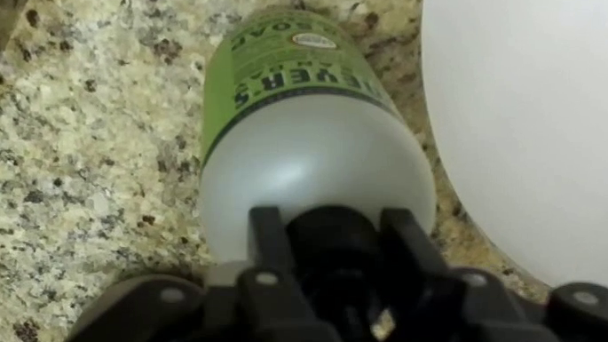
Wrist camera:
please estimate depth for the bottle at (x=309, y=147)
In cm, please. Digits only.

16.9

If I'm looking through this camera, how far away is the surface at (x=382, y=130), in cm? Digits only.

17.6

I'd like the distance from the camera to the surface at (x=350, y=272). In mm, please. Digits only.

147

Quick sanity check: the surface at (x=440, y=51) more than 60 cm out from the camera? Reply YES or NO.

NO

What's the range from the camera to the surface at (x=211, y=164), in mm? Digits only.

182

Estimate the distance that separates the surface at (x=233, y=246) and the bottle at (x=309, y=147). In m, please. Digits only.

0.034

